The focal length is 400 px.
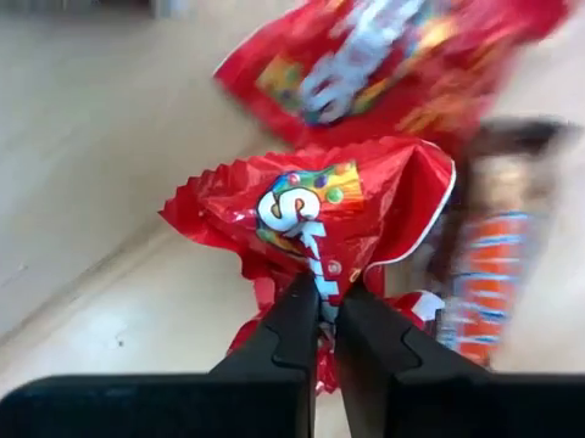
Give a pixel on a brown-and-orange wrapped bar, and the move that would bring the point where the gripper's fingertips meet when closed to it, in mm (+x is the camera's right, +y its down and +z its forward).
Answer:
(484, 274), offset (41, -6, -7)

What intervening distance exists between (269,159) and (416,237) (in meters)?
0.04

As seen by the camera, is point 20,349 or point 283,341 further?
point 20,349

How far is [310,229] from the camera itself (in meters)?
0.09

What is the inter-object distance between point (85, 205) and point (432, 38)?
4.17 inches

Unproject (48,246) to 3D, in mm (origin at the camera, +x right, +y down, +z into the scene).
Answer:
(-74, 8, 119)

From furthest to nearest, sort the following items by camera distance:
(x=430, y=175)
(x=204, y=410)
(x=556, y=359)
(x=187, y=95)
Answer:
(x=556, y=359)
(x=187, y=95)
(x=430, y=175)
(x=204, y=410)

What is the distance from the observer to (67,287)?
122 millimetres

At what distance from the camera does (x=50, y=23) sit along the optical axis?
0.343ft

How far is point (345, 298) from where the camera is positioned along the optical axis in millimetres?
88

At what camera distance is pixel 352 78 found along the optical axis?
0.10 metres

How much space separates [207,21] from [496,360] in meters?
0.14

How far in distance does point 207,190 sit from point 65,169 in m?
0.05

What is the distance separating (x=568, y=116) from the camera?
12.1 cm

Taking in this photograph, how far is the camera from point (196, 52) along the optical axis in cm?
10.9

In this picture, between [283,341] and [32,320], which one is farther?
[32,320]

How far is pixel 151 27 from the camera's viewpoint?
0.351ft

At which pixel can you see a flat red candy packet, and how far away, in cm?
(315, 209), 8.8 cm

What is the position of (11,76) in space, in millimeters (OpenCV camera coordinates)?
(-77, -39, 107)
